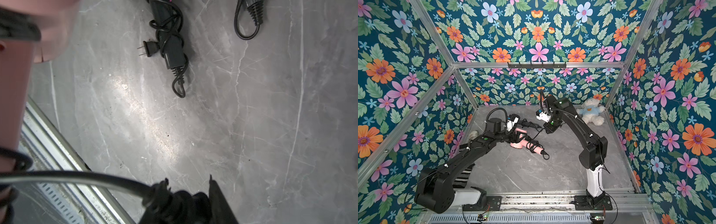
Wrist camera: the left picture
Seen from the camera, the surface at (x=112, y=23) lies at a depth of 27.6cm.
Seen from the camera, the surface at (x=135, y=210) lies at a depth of 36.1cm.
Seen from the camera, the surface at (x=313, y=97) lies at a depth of 25.2cm.
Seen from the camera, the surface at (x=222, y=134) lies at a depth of 29.0cm.
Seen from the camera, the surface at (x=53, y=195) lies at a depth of 38.3cm.
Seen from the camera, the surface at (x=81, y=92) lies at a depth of 31.7cm.
